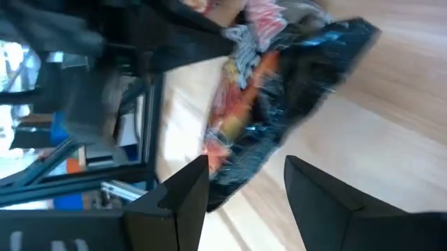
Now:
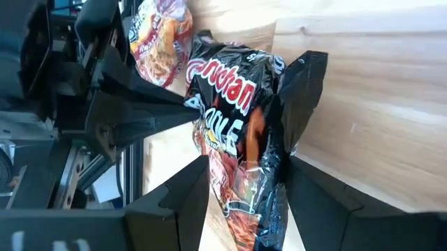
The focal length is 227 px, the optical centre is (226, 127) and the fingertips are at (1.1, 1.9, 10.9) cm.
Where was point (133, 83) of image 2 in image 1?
[175, 6]
